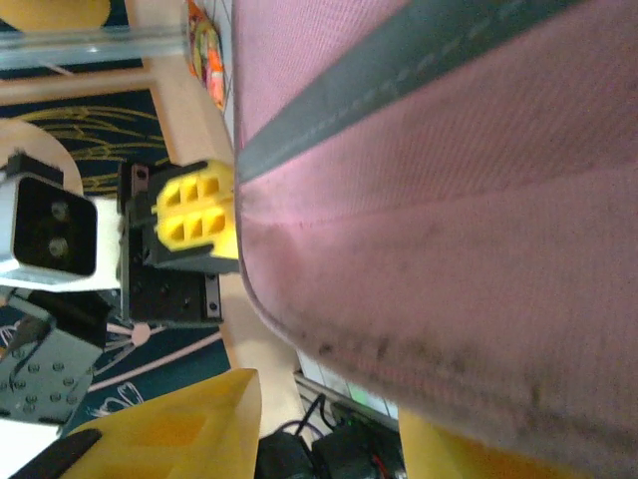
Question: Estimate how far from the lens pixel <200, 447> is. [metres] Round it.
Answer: Around 0.06 m

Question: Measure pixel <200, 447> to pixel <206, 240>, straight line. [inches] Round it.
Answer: Around 5 in

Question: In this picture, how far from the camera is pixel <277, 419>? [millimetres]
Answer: Around 754 mm

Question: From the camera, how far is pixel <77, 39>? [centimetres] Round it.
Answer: Around 74 cm

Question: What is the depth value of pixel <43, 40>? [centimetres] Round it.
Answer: Around 72 cm

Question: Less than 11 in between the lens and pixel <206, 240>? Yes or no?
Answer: Yes

